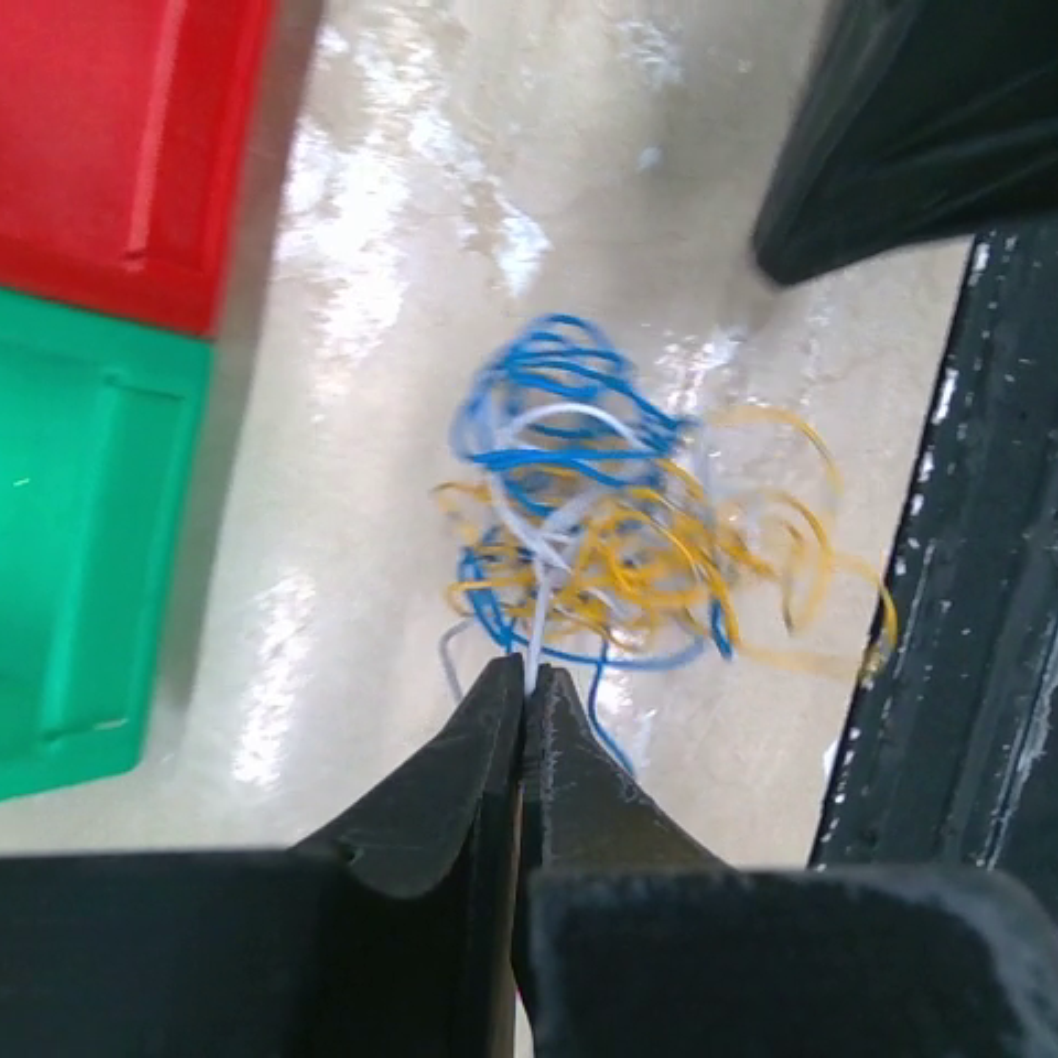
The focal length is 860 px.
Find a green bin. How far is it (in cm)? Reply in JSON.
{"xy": [25, 428], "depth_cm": 24.6}
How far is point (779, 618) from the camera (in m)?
0.284
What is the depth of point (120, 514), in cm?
21.7
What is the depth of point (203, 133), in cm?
20.9
